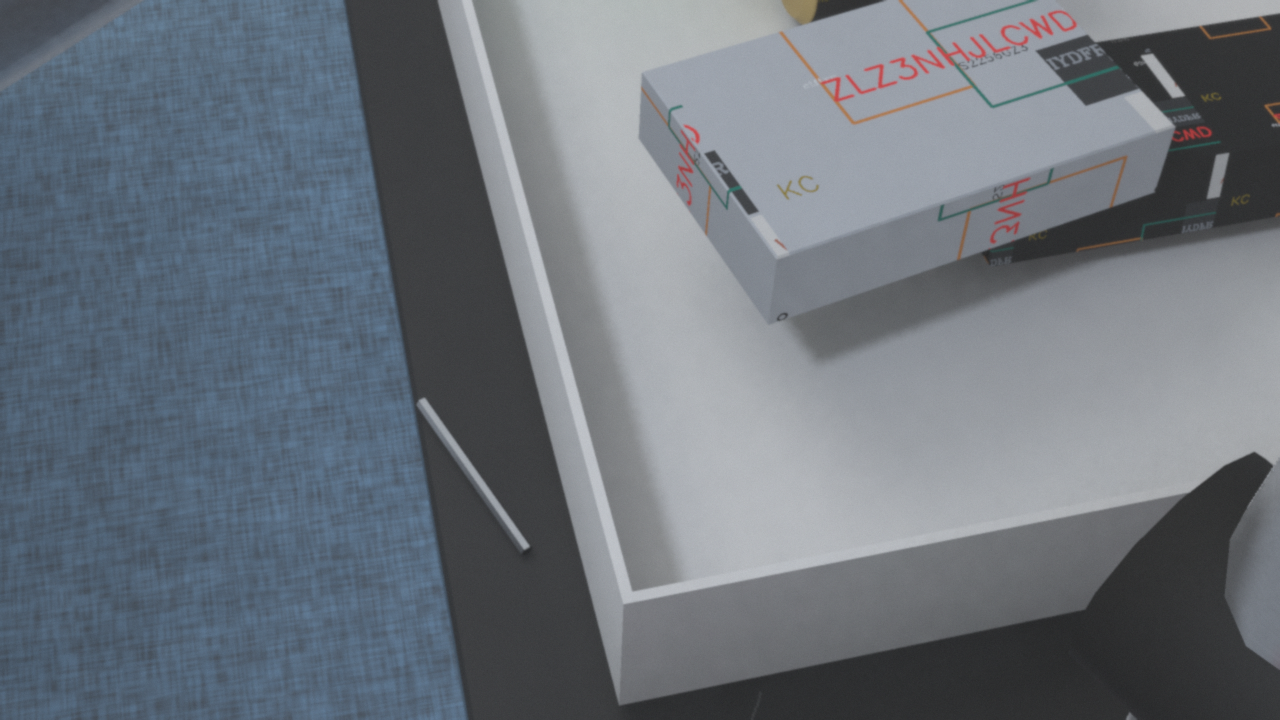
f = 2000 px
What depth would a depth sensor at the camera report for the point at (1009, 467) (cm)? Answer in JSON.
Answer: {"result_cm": 79.3}
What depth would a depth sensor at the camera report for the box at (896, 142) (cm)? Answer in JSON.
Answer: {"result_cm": 76.6}
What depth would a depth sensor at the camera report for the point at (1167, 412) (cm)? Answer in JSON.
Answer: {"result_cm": 81.1}
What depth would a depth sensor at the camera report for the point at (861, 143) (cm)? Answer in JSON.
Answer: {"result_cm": 76.5}
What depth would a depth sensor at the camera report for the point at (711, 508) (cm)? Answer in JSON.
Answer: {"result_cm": 77.8}
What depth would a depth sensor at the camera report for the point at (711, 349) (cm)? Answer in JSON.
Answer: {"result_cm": 82.4}
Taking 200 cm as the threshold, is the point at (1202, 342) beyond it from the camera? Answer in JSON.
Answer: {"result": false}
